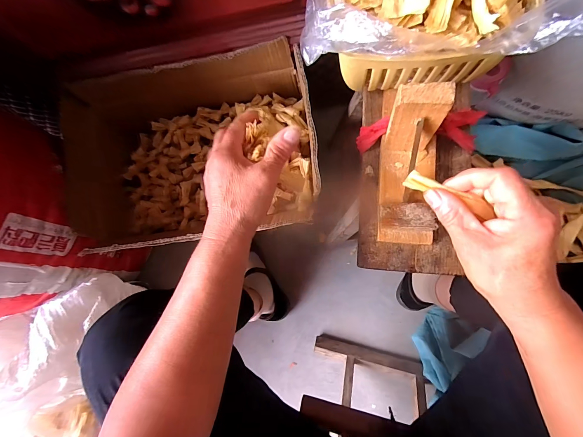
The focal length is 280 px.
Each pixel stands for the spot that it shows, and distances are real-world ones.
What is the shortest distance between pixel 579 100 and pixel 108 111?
895mm

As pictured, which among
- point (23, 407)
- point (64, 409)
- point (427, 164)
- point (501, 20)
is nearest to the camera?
point (501, 20)

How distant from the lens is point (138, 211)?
644 millimetres

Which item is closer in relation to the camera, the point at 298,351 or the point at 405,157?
the point at 405,157

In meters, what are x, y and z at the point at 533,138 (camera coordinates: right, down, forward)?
(0.506, -0.167, 0.582)

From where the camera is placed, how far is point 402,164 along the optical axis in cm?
32.0

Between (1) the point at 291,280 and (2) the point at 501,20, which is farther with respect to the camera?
(1) the point at 291,280

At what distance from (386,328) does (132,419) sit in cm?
58.4

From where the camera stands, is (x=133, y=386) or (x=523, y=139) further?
(x=523, y=139)

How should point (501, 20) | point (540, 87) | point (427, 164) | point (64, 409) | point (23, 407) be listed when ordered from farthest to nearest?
point (64, 409) → point (540, 87) → point (23, 407) → point (427, 164) → point (501, 20)

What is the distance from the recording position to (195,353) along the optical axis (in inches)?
9.53

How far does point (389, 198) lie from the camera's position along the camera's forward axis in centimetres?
31.8

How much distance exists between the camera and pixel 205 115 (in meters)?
0.61

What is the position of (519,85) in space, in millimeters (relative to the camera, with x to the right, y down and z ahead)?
(418, -244, 510)

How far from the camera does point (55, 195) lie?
1.526 feet

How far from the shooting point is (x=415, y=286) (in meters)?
0.58

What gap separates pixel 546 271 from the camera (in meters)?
0.20

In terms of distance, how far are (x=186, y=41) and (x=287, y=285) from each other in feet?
1.77

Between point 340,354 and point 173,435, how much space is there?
49.1cm

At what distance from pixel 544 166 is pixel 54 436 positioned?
3.725 feet

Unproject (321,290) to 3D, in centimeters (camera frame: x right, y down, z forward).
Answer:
(7.6, 18.1, 69.7)

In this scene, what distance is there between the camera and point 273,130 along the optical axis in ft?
1.83

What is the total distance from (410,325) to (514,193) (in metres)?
0.55
